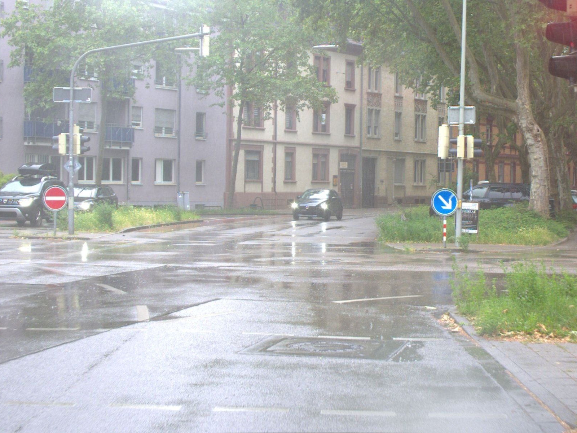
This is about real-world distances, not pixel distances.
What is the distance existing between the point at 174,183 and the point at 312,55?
35.1ft

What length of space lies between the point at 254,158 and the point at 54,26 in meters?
24.1

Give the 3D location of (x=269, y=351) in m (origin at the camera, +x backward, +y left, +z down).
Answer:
(-10.78, 0.17, 1.17)

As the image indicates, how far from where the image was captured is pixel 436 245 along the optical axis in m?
30.3

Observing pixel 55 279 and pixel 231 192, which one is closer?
pixel 55 279

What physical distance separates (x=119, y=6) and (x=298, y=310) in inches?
1628

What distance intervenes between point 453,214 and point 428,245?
3.20 ft

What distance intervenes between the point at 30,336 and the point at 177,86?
3957 centimetres

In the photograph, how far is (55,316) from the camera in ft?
107

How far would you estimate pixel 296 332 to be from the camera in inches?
485

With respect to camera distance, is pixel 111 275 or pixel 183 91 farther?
pixel 183 91

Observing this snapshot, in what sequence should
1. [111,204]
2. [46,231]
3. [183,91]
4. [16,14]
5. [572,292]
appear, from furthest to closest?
[183,91] > [16,14] > [111,204] > [46,231] > [572,292]

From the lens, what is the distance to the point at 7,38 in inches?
2357

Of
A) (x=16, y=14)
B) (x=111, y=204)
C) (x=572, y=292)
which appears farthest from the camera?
(x=16, y=14)

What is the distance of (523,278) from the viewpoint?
13607mm

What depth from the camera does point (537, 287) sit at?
13.7m

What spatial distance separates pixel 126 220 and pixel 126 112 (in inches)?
1200

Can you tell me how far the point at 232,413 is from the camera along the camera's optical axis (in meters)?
8.04

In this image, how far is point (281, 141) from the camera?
261 feet

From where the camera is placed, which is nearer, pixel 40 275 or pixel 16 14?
pixel 40 275

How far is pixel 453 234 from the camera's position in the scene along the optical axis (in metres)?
30.0

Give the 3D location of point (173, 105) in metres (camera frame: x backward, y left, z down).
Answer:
(-70.36, 6.55, -6.29)

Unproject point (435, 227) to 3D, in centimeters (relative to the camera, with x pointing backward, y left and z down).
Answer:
(-3513, -419, 30)
